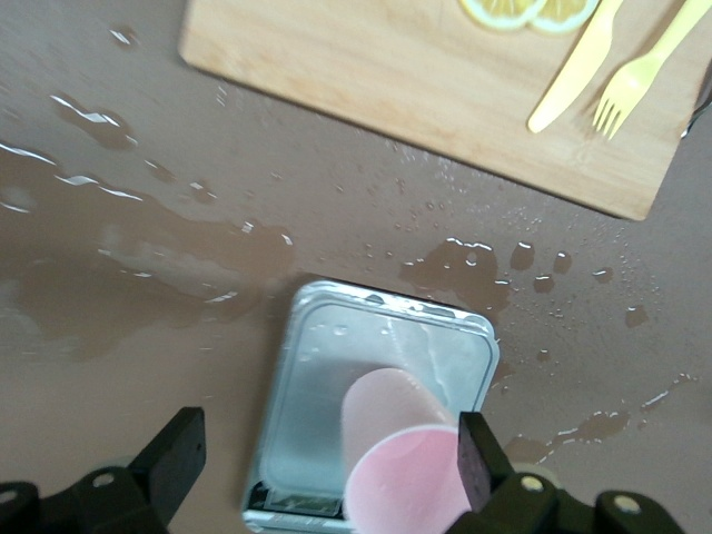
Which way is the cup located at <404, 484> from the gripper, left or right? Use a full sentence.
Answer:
Relative to the end effector, the cup located at <404, 484> falls on the right.
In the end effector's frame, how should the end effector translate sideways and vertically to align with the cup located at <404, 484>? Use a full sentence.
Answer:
In the gripper's frame, pointing the fingers straight at the cup located at <404, 484> calls for a shift of 0.032m right and 0.046m down.
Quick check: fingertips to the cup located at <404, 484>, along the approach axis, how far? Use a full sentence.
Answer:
The along-axis distance from the fingertips to the cup located at <404, 484> works out to 0.042m.
